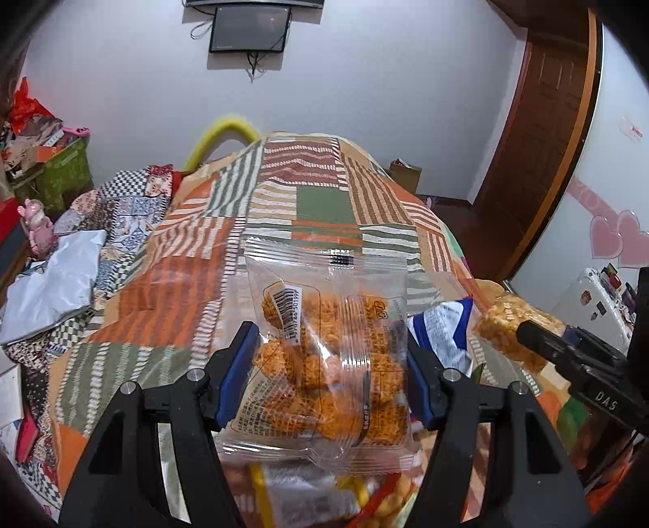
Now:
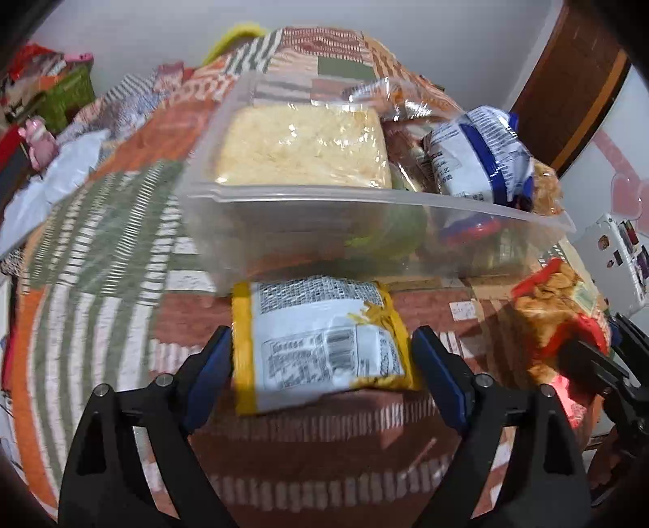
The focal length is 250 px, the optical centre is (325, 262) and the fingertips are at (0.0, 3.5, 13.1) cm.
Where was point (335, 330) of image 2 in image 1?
[318, 496]
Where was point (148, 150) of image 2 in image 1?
[152, 318]
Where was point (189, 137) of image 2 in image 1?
[188, 311]
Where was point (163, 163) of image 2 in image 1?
[172, 348]
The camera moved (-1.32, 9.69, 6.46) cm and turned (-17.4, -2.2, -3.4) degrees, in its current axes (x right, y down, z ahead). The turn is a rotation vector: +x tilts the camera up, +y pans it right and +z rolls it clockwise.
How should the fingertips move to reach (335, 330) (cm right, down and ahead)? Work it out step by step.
Match in image 1: (318, 496)
Lens distortion: too large to triangulate
Depth ≈ 10.3 cm
Right of the camera = (x - centre x) × depth / focal length = (335 - 325) × 10.3 / 250 = 0.4 cm
Down from the camera = (y - centre y) × depth / focal length = (330 - 262) × 10.3 / 250 = 2.8 cm
From the fingertips = (right, down, depth) - fingertips = (0.4, 2.8, 10.3) - (0.0, 3.5, 13.1) = (0.4, -0.7, -2.8) cm
Between the fingers? maybe
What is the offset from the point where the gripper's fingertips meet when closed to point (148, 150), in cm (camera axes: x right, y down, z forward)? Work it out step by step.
Match in image 1: (152, 318)
Lens distortion: too large to triangulate
Depth ≈ 18.7 cm
Right of the camera ≈ -18.0 cm
Down from the camera ≈ -11.3 cm
From the fingertips = (right, down, depth) - fingertips = (-18.0, -11.3, 18.7) - (0.0, 3.5, 13.1) = (-18.0, -14.8, 5.6) cm
Between the fingers? no
